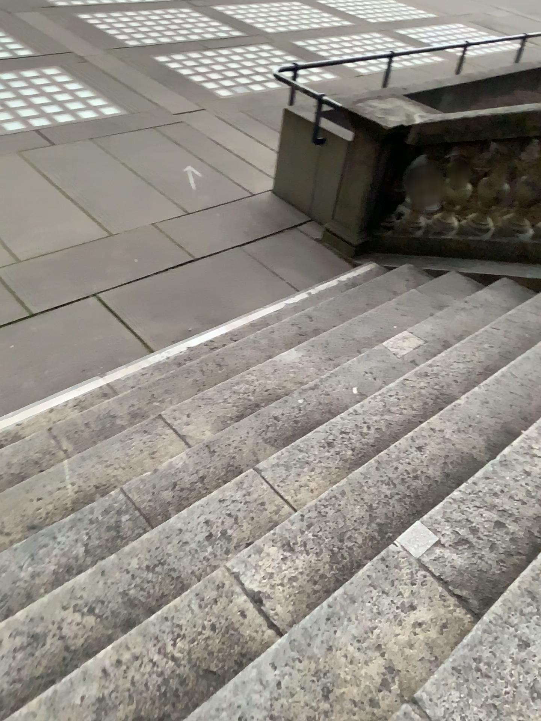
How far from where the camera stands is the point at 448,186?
434 centimetres

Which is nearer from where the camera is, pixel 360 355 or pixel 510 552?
pixel 510 552

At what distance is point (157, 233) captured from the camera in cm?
486

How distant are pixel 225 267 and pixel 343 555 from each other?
3097mm

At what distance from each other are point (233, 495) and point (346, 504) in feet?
1.38

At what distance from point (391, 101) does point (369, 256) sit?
118 centimetres

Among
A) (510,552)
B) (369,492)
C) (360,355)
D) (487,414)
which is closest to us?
(510,552)

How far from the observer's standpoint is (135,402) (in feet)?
10.1

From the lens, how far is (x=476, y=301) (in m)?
3.75

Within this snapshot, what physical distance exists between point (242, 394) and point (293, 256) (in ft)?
7.08

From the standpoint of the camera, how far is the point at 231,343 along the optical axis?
12.0 feet

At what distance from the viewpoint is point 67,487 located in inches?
97.6

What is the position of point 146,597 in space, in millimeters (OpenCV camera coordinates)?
(-382, 760, 1854)

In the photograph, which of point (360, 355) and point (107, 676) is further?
point (360, 355)

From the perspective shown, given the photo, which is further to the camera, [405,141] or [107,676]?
[405,141]

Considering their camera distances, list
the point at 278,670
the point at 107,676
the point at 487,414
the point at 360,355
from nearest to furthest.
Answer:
the point at 278,670, the point at 107,676, the point at 487,414, the point at 360,355

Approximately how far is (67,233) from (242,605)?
3693 mm

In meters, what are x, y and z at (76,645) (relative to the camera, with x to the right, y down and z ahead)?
(-0.55, 0.84, 1.70)

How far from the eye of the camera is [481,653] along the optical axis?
1.43m

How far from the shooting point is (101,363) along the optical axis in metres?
3.64

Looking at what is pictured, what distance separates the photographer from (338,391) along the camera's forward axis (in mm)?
2959

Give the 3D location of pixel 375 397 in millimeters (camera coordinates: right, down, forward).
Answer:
(485, 204, 2746)

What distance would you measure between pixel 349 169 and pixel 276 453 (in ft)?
9.69
